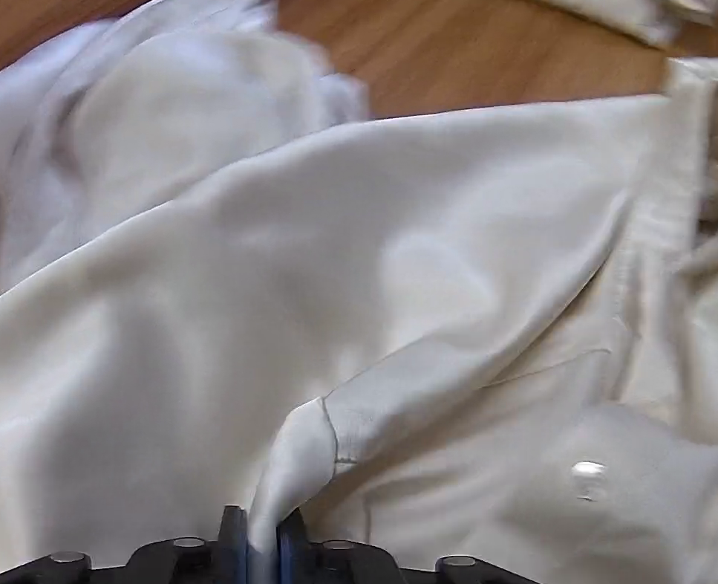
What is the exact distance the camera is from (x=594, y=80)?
359 mm

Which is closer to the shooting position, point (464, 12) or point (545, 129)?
point (545, 129)

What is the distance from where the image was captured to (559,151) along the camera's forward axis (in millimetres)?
259

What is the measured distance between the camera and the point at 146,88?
24.0cm

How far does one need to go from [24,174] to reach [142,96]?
6.8cm

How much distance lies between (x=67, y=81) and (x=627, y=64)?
1.251ft

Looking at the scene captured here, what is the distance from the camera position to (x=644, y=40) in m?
0.373

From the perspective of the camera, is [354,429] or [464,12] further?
[464,12]

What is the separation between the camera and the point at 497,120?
25.2cm

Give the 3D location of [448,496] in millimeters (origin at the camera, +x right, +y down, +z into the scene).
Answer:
(30, 63, 165)

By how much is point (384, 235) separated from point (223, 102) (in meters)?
0.099

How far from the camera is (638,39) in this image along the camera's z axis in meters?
0.381

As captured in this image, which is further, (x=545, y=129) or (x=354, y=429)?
(x=545, y=129)

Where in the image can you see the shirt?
(269, 284)

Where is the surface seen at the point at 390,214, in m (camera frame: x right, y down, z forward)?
(0.013, -0.031, 0.223)

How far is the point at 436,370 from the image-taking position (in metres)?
0.180

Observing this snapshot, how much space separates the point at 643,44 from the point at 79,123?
0.415m

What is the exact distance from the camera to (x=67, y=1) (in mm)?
234
